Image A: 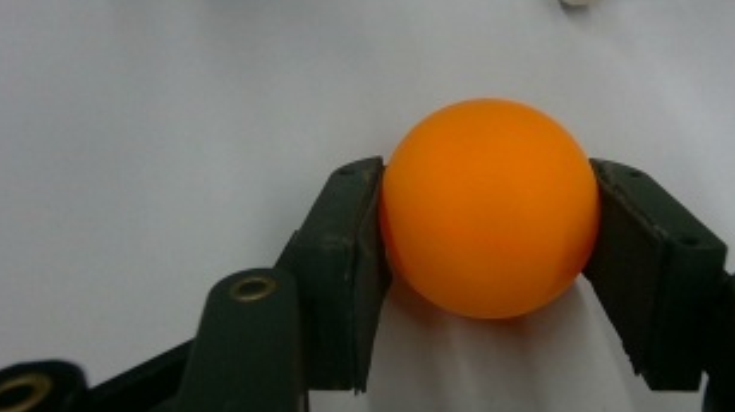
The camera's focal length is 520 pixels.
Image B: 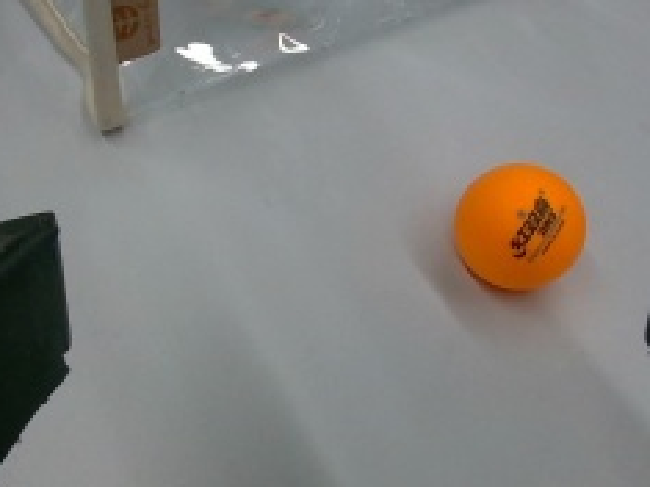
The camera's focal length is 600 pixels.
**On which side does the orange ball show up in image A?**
right

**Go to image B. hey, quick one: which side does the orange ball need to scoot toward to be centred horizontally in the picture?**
left

